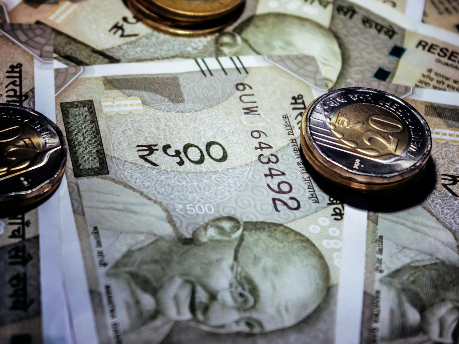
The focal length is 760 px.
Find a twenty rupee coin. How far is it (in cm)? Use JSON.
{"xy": [365, 138], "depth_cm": 16.3}
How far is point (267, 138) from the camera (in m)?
0.172
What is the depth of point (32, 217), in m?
0.157
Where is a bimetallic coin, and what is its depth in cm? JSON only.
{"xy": [2, 155], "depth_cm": 15.6}
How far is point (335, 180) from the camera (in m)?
0.163
